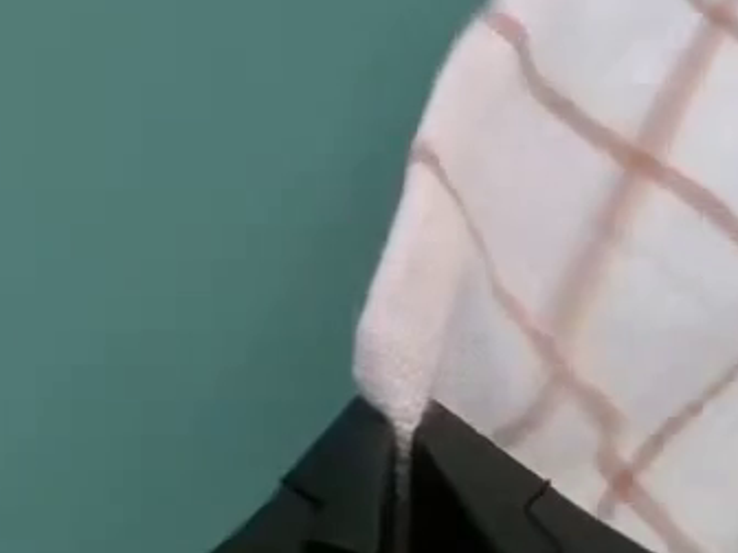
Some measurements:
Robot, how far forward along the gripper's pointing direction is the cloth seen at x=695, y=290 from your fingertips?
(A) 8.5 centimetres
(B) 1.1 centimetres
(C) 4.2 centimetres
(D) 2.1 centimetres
A
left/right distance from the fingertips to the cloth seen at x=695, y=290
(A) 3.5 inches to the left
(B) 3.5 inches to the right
B
